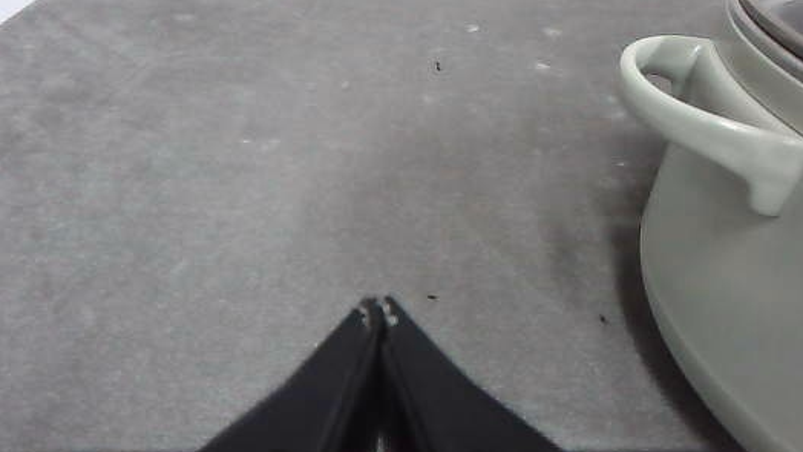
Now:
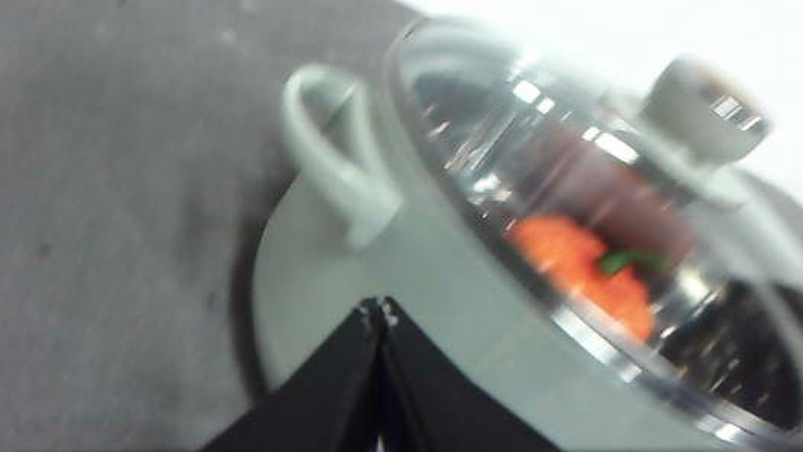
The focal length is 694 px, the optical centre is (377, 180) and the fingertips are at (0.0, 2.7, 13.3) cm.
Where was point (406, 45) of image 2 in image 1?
out of view
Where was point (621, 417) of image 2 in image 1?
out of view
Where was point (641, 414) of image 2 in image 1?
out of view
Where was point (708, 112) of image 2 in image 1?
out of view
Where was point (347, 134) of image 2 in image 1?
[710, 91]
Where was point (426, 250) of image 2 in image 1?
out of view
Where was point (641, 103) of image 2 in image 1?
out of view
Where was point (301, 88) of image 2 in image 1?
[638, 59]
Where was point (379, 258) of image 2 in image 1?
[800, 214]
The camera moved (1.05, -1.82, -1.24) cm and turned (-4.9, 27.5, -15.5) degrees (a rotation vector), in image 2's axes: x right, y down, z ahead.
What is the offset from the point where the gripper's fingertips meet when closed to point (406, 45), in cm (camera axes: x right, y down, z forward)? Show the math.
Same point in image 1: out of view, so can't triangulate
Depth ≈ 30.0 cm
Right of the camera = (x - centre x) · depth / focal length = (406 - 377) · 30.0 / 694 = 1.3 cm
Down from the camera = (y - centre y) · depth / focal length = (45 - 180) · 30.0 / 694 = -5.8 cm
Offset = (right, down, depth) - fingertips = (1.3, -5.8, 30.0) - (0.0, 2.7, 13.3) = (1.3, -8.5, 16.7) cm
Between the fingers? no
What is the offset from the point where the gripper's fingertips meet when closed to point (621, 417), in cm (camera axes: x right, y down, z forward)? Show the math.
Same point in image 1: out of view, so can't triangulate
Depth ≈ 20.8 cm
Right of the camera = (x - centre x) · depth / focal length = (621 - 377) · 20.8 / 694 = 7.3 cm
Down from the camera = (y - centre y) · depth / focal length = (417 - 180) · 20.8 / 694 = 7.1 cm
Offset = (right, down, depth) - fingertips = (7.3, 7.1, 20.8) - (0.0, 2.7, 13.3) = (7.3, 4.4, 7.5) cm
Between the fingers? no
